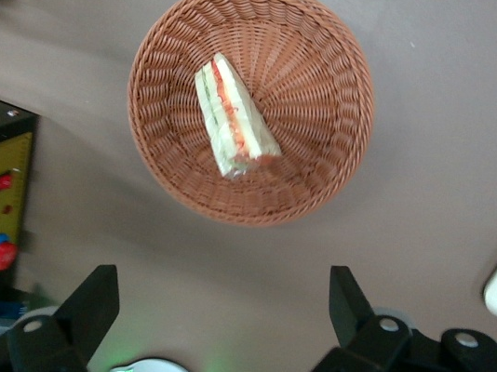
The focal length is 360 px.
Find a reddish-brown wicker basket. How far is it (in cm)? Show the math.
Pixel: (326, 76)
Endpoints: (127, 103), (372, 103)
Size in the image = 372 - 127 = 245 px
Actual size ≈ 28.9 cm
Distance from the camera = focal length · actual size / size in the image = 360 · 28.9 / 245 = 42.5 cm
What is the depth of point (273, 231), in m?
0.532
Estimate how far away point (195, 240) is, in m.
0.551
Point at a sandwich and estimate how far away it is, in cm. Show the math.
Pixel: (233, 117)
Endpoints: (205, 128), (253, 101)
Size in the image = √((253 - 205)² + (128 - 101)²) = 55 px
Actual size ≈ 6.4 cm
Distance from the camera = focal length · actual size / size in the image = 360 · 6.4 / 55 = 41.9 cm
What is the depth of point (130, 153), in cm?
51.9
